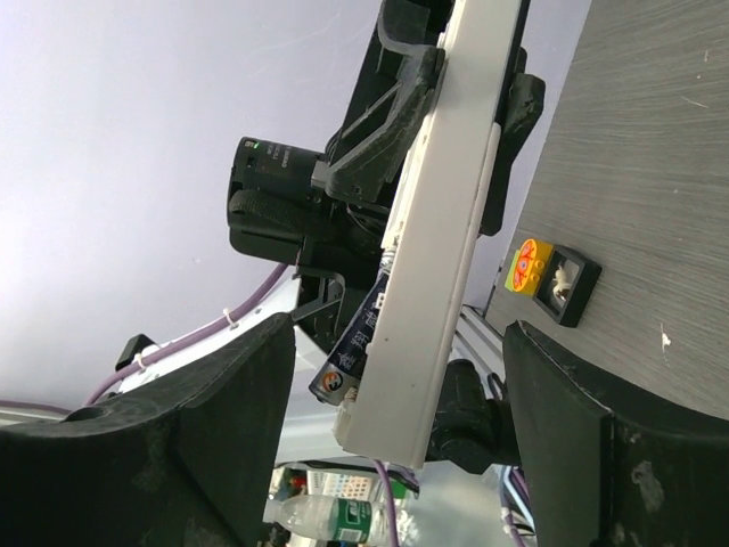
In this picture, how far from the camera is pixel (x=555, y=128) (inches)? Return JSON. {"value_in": 24.5}
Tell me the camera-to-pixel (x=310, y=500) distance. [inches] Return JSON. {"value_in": 30.5}
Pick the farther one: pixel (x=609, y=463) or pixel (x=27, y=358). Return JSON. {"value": "pixel (x=27, y=358)"}
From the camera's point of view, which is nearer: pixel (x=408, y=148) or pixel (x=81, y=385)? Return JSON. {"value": "pixel (x=408, y=148)"}
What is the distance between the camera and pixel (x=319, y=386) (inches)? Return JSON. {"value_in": 5.1}
